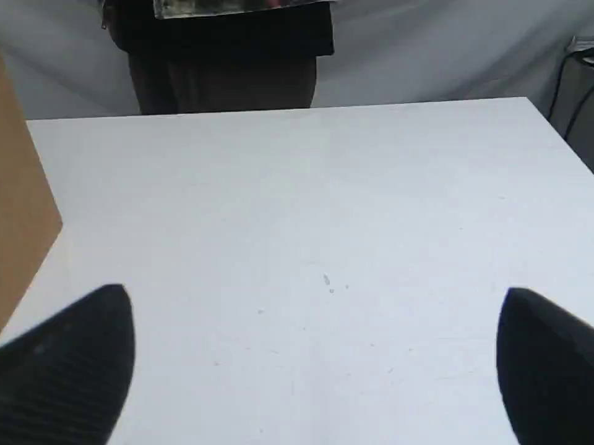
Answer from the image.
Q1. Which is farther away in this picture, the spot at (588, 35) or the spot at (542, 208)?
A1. spot at (588, 35)

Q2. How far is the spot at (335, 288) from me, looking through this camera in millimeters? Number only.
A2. 415

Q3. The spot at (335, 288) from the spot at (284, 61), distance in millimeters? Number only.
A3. 516

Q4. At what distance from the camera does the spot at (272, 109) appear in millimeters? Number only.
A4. 879

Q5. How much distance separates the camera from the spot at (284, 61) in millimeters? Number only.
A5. 839

